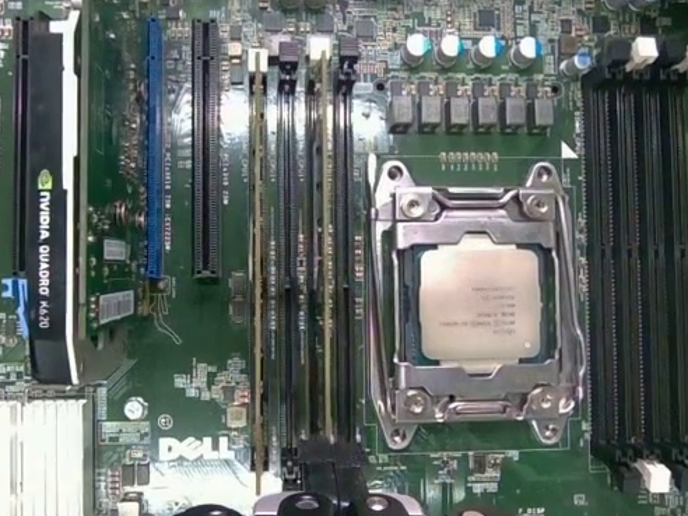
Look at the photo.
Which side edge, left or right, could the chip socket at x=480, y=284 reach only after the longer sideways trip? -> Left
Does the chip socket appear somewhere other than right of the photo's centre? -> No
